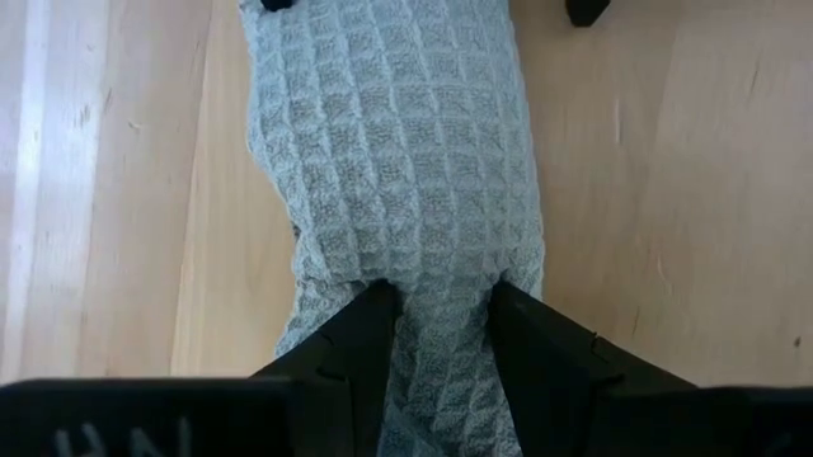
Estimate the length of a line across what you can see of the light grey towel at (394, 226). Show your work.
True span ≈ 6.0 cm
Edge pixels: (296, 234), (541, 216)
Span in pixels = √((541 − 296)² + (234 − 216)²) = 246 px
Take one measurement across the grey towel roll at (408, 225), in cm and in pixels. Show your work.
True span ≈ 6.1 cm
Edge pixels: (295, 234), (542, 216)
Span in pixels = √((542 − 295)² + (234 − 216)²) = 248 px
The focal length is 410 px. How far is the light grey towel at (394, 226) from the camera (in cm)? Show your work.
Distance from the camera = focal length × true span ÷ span in pixels = 410 × 6.0 ÷ 246 = 10.0 cm
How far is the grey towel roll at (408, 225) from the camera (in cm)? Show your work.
Distance from the camera = focal length × true span ÷ span in pixels = 410 × 6.1 ÷ 248 = 10.1 cm
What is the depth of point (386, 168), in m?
0.091
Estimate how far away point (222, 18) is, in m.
0.132
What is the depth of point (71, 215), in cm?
15.4
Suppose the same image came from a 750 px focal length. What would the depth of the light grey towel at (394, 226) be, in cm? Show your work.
Distance from the camera = focal length × true span ÷ span in pixels = 750 × 6.0 ÷ 246 = 18.3 cm
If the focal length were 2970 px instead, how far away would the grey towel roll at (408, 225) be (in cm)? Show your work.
Distance from the camera = focal length × true span ÷ span in pixels = 2970 × 6.1 ÷ 248 = 73.1 cm
